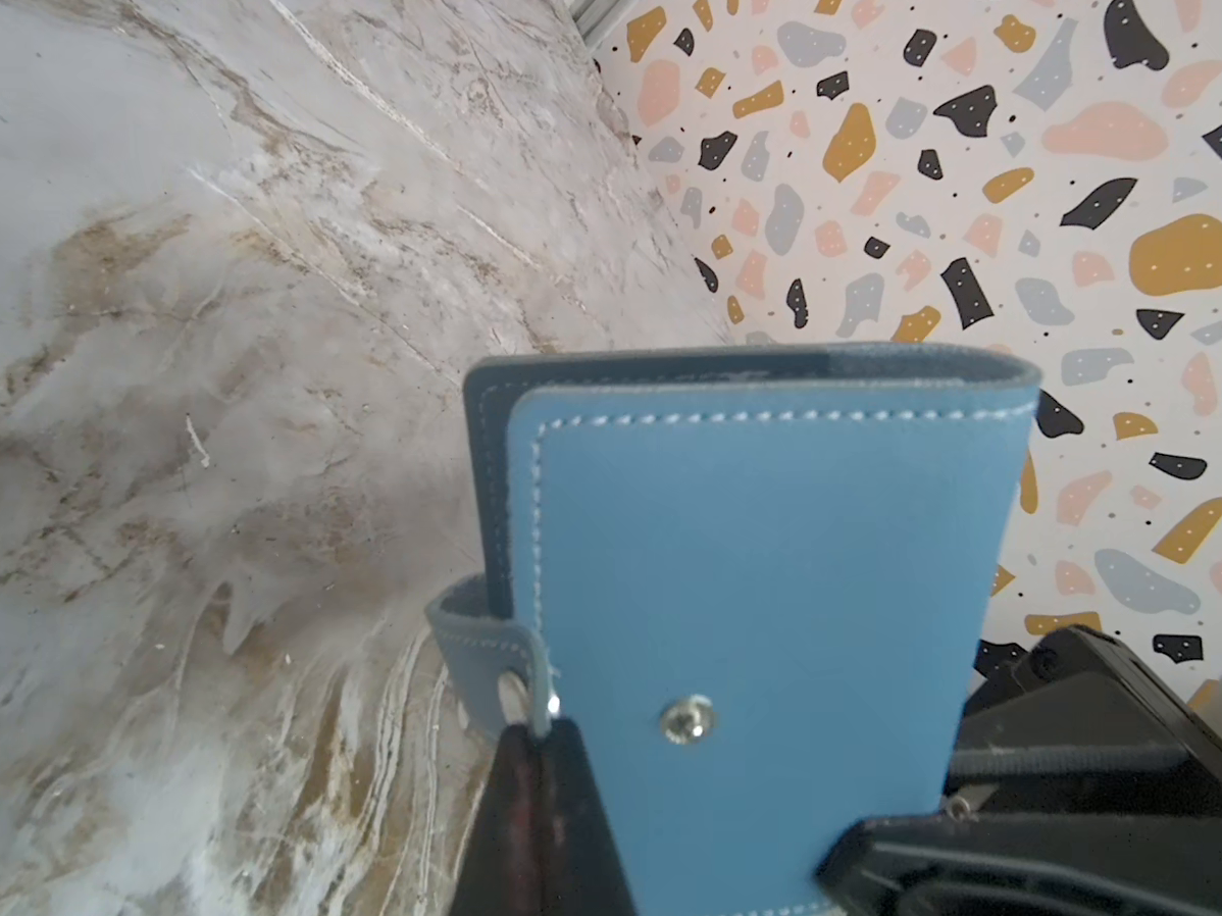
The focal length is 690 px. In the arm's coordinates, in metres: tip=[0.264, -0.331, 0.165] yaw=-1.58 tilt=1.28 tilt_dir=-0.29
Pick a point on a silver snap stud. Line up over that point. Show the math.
Silver snap stud: at (686, 720)
Going straight down, the gripper lands at: (136, 891)
Offset right in the image ≈ 0.022 m
Offset up in the image ≈ 0.009 m
Image right, in the arm's axes = (cos(yaw), sin(yaw)) = (cos(-1.58), sin(-1.58)) = (-0.009, -1.000)
Image up, in the arm's axes = (-sin(yaw), cos(yaw)) = (1.000, -0.009)
Move = offset right · image right + offset up · image up = 0.022 · (-0.009, -1.000) + 0.009 · (1.000, -0.009) = (0.009, -0.022) m
New position = tip + move = (0.264, -0.331) + (0.009, -0.022) = (0.273, -0.353) m
Length of the move = √(0.009² + (-0.022)²) = 0.024 m
Lined up before moving (within 0.02 m)? 0.024 ≥ 0.02, so no
